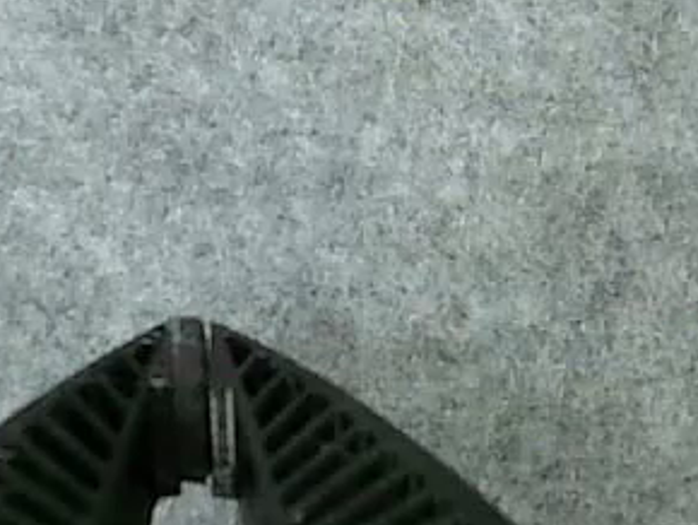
Along the camera's viewing axis, the spot at 143,193 is 15.4 centimetres out.
The depth of the spot at 624,152 exceeds that of the spot at 225,451 by 5.1 centimetres.
Looking through the camera, the spot at 420,369 is about 15.6 centimetres away.
Measured from the camera, the spot at 241,114 is 15.9 centimetres away.
The camera sees the spot at 658,39 at a depth of 17.2 centimetres.
